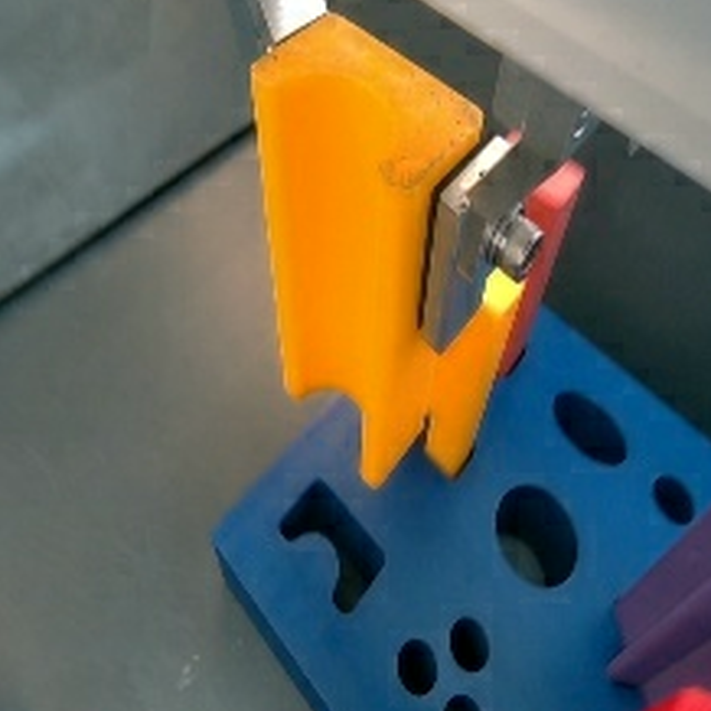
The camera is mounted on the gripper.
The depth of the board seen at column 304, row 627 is 9.5 in.
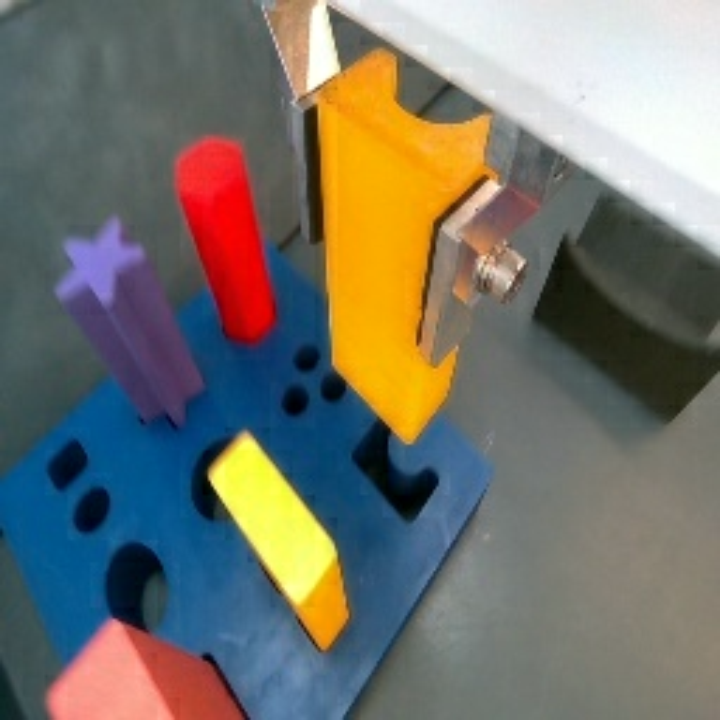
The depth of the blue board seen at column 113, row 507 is 10.7 in.
